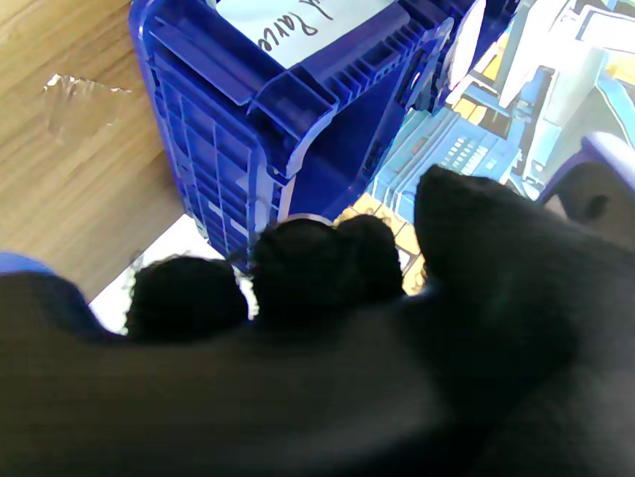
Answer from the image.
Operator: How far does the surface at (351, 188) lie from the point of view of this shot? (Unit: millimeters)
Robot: The depth is 526 millimeters.
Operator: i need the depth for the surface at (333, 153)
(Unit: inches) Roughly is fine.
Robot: Maybe 20 inches.
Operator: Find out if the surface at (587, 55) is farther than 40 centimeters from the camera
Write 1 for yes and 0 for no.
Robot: 1
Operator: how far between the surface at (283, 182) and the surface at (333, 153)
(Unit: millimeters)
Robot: Roughly 248 millimeters in a straight line.
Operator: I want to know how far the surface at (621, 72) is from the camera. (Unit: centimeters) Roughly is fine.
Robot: About 60 centimeters from the camera.
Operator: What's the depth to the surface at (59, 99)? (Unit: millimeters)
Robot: It's 276 millimeters away.
